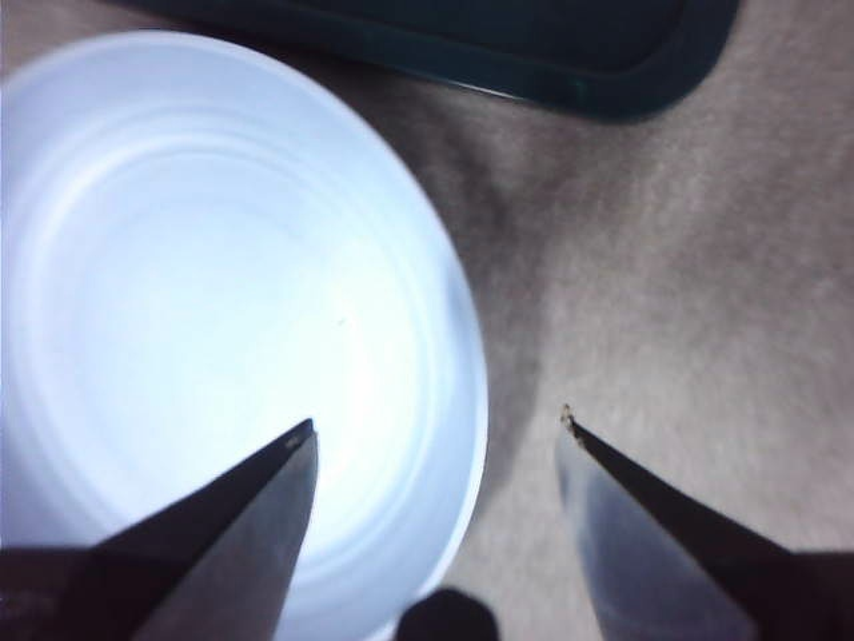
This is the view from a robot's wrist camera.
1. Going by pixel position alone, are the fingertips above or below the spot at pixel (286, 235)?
below
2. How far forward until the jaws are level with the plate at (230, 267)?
3 in
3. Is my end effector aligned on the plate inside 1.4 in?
no
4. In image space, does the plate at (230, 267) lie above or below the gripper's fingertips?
above
